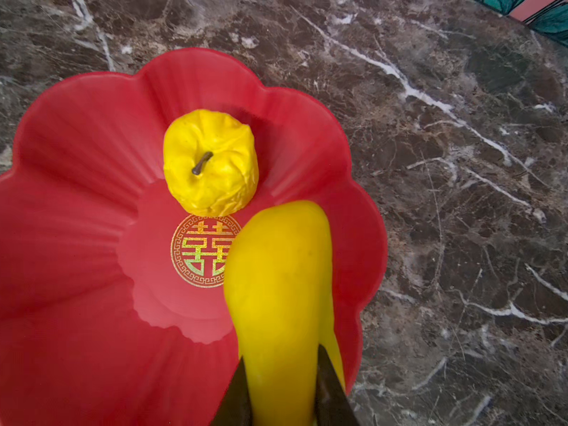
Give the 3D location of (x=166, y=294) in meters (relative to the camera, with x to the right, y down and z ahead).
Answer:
(-0.092, 0.060, 0.186)

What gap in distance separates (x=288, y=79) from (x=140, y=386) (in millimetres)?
262

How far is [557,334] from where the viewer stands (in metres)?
0.24

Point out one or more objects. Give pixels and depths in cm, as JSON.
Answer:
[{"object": "red flower bowl", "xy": [54, 221], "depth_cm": 15.7}, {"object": "long yellow fruit", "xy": [276, 272], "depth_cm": 7.5}]

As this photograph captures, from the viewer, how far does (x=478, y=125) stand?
26.6 centimetres

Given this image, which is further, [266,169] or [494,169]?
[494,169]

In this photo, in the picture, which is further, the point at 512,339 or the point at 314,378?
the point at 512,339

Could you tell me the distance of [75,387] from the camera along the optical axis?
14.2 centimetres

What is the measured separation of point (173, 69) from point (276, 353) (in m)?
0.18

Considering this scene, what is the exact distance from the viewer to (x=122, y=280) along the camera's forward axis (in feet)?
0.59

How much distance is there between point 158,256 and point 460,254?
27.9cm

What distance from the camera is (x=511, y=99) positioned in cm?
27.9

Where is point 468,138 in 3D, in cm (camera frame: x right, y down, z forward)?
(19.8, -7.5, 26.1)

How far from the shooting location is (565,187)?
272mm

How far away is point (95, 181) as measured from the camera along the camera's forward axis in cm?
17.2

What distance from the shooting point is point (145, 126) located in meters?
0.18

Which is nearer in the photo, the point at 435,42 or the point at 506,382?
the point at 506,382

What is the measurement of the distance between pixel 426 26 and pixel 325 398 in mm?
355
